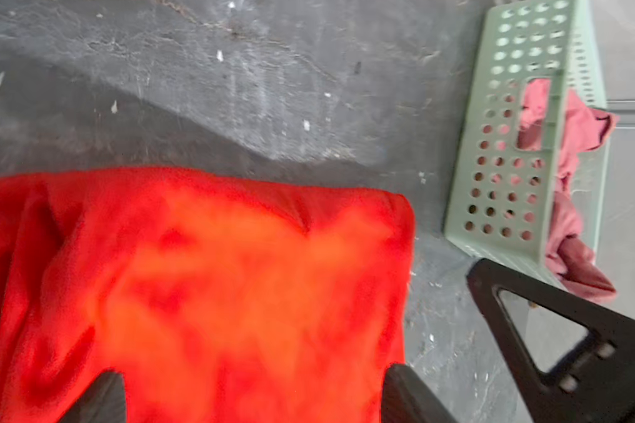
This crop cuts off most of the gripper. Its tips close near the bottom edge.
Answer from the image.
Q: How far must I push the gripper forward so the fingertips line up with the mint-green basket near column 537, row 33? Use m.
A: I'd say 0.34m.
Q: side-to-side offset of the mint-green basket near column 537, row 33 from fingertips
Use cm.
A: About 27cm right, I think.
